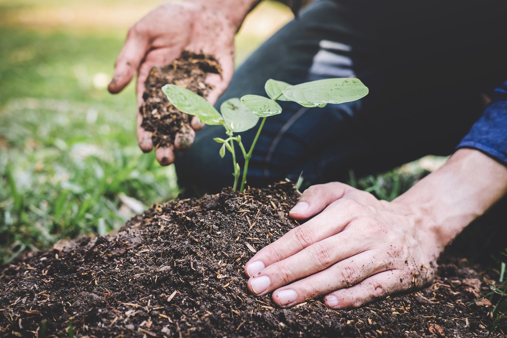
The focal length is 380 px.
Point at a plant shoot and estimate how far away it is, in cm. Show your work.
Location: (260, 109)
Edges: (181, 111), (367, 88)
Size in the image = √((367 - 181)² + (111 - 88)²) = 187 px
True size ≈ 17.0 cm
Distance from the camera = focal length × true size / size in the image = 380 × 17.0 / 187 = 34.5 cm
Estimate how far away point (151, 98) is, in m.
0.465
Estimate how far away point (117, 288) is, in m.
0.316
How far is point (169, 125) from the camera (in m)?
0.438
